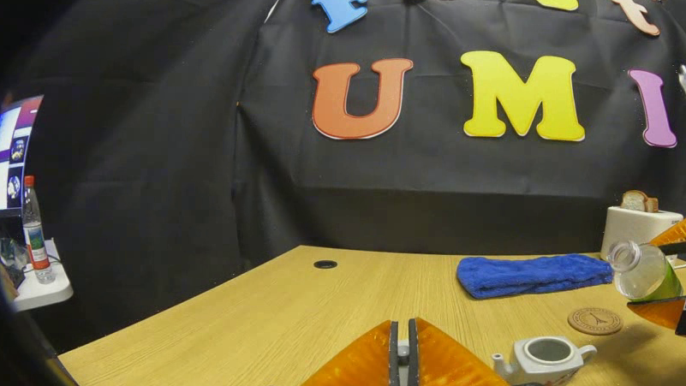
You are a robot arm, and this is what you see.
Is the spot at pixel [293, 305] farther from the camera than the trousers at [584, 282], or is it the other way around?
No trousers visible.
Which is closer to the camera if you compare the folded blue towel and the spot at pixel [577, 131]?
folded blue towel
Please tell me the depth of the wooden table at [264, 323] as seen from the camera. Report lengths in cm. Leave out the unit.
31.3
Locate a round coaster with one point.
[595, 320]
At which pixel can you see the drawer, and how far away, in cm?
Drawer not found.
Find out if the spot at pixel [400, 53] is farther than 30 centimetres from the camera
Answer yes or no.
Yes.
